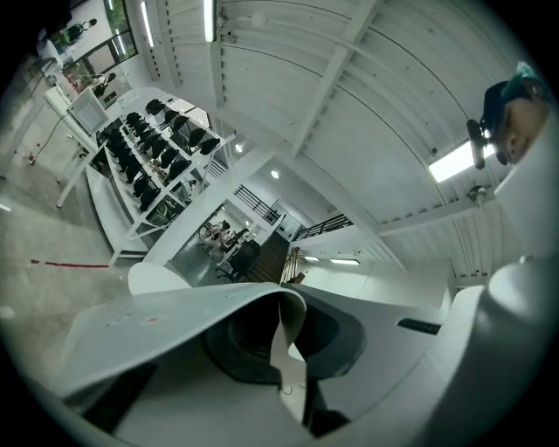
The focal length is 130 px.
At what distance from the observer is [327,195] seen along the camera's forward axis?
2101mm

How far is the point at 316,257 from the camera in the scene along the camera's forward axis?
4.88 metres

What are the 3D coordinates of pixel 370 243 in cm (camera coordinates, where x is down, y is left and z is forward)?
(47.7, -204.4, 256.6)

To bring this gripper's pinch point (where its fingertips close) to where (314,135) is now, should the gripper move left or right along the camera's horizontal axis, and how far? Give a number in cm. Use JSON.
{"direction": "right", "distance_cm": 50.4}

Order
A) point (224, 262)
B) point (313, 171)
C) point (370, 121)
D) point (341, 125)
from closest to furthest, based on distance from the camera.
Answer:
point (370, 121)
point (341, 125)
point (313, 171)
point (224, 262)

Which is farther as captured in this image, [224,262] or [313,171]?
[224,262]

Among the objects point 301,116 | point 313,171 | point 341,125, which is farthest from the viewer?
point 313,171

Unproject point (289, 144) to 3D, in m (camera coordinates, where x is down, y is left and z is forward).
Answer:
(-1.310, -0.193, 2.060)

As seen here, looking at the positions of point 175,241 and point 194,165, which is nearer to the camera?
point 194,165

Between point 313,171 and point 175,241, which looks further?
point 313,171

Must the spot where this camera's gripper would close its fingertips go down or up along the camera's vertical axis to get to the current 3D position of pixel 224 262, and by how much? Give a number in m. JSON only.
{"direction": "down", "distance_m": 0.931}

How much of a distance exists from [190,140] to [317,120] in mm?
1572

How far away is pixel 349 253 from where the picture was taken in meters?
3.58

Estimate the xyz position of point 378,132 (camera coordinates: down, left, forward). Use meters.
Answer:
(-0.986, -1.106, 1.088)

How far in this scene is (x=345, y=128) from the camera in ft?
4.32

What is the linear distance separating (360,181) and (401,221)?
94.1 cm

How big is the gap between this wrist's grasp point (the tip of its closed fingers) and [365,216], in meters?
2.44

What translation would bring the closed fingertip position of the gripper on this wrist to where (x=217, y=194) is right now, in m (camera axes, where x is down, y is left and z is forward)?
(-0.405, 0.792, 1.489)

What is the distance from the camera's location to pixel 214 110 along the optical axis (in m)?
2.07

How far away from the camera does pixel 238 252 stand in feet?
9.92

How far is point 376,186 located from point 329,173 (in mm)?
759

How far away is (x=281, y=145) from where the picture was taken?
2025 mm

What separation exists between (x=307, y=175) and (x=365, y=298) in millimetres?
3068

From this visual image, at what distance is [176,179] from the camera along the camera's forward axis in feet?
3.62

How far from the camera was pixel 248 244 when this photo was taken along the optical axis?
3217 mm

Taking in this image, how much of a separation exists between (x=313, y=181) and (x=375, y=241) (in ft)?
5.24

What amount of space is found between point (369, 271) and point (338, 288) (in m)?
1.06
